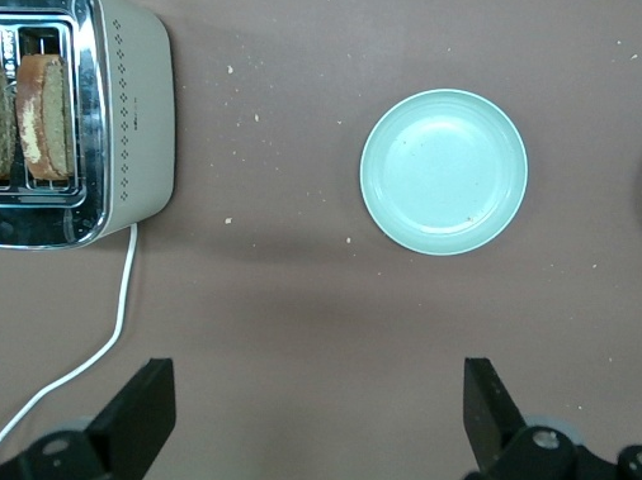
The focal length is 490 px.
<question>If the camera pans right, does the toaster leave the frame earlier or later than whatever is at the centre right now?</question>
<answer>earlier</answer>
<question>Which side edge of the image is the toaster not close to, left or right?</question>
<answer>right</answer>
